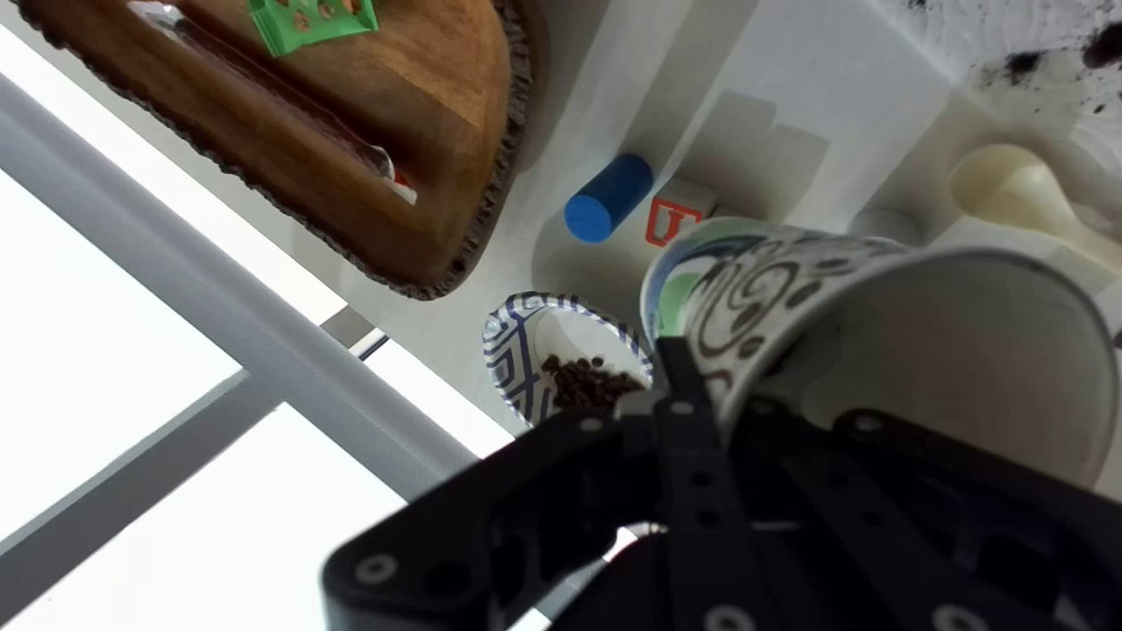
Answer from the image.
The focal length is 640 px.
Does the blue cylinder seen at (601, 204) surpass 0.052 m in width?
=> No.
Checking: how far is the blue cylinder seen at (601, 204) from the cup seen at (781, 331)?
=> 0.225 m.
